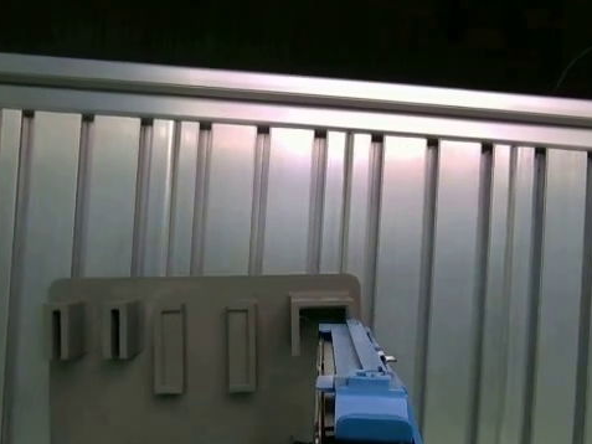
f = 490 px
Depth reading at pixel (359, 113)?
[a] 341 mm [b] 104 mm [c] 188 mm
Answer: a
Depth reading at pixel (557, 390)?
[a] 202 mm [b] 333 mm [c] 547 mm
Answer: b
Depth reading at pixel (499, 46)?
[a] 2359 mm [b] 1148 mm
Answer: b
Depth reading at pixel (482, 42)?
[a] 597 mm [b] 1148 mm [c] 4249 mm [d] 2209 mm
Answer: b
